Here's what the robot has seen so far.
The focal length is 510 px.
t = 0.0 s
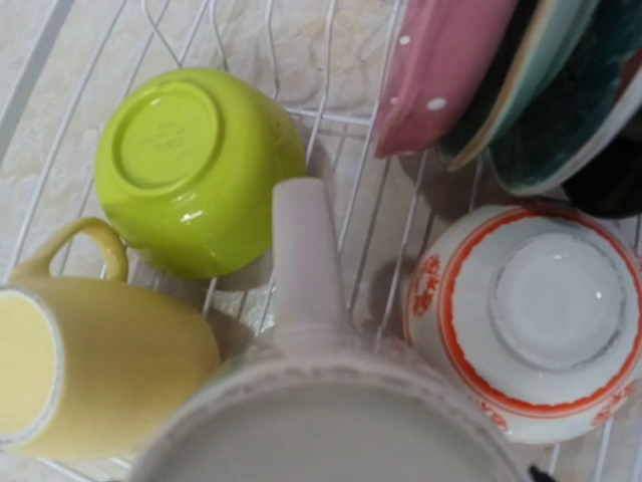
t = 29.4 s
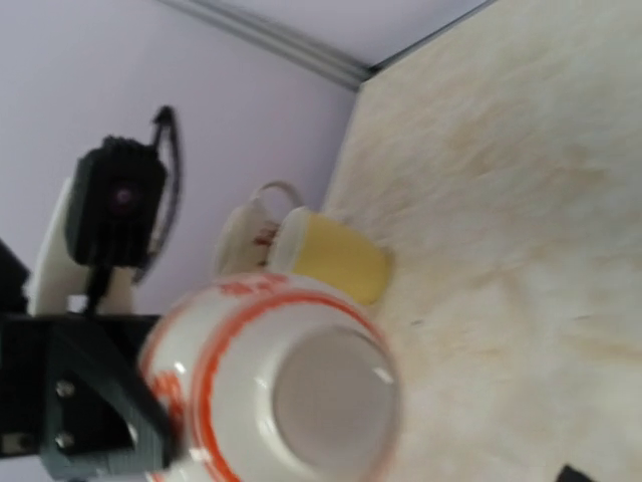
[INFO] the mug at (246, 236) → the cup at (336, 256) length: 11.0 cm
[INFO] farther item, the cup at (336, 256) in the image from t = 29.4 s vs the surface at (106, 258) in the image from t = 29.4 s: the cup at (336, 256) in the image from t = 29.4 s
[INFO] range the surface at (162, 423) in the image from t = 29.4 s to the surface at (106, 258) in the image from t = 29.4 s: 8.4 cm
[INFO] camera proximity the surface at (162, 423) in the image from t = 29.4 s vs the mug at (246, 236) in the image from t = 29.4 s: the surface at (162, 423) in the image from t = 29.4 s
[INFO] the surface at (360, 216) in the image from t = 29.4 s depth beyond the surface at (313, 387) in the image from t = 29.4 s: 45.1 cm
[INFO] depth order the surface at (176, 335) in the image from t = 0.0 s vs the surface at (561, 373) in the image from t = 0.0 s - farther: the surface at (176, 335) in the image from t = 0.0 s
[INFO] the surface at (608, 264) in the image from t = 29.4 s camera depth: 27.3 cm
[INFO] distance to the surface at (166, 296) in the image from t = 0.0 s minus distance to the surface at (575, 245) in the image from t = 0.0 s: 7.2 cm
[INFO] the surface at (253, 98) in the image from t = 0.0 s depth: 23.7 cm
